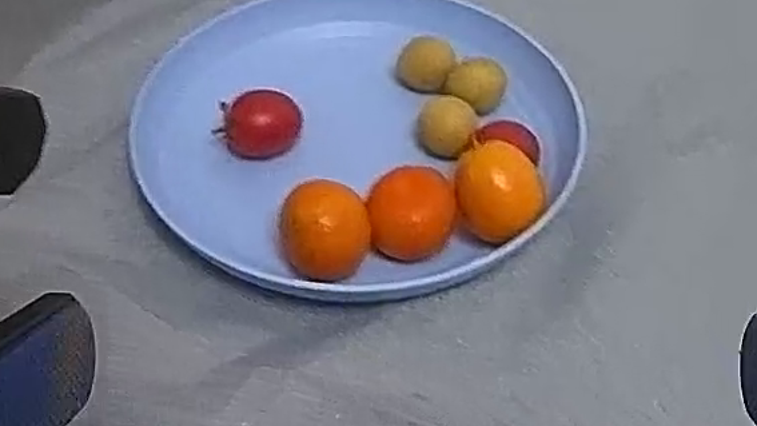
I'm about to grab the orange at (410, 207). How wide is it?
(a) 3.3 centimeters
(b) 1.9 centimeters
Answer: a
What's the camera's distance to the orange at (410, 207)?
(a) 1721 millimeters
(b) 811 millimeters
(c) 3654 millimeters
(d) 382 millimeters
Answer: d
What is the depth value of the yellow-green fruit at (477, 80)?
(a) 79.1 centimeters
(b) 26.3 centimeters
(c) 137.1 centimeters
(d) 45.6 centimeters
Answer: d
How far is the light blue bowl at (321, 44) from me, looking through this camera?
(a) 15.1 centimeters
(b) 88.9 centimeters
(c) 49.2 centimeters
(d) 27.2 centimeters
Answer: c
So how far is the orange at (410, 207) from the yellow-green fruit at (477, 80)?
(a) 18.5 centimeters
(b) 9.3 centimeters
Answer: b
